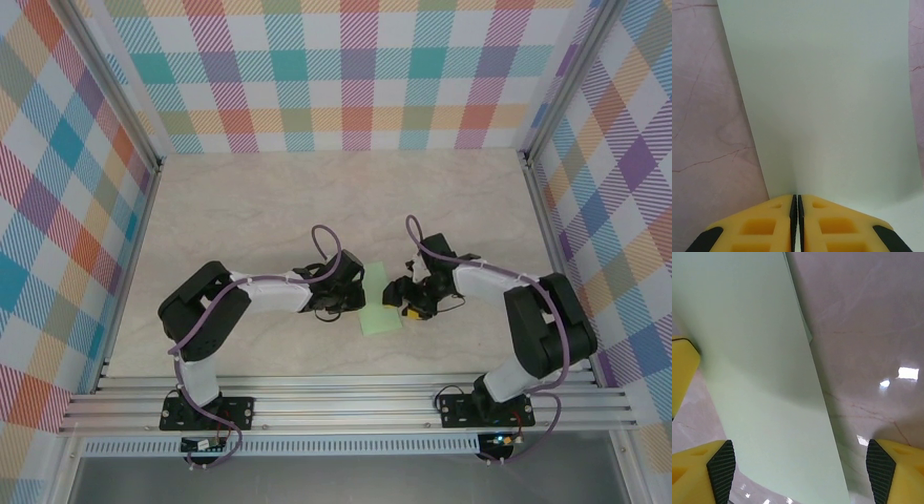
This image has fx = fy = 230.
tool tip to the paper at (x=747, y=341): 6 centimeters
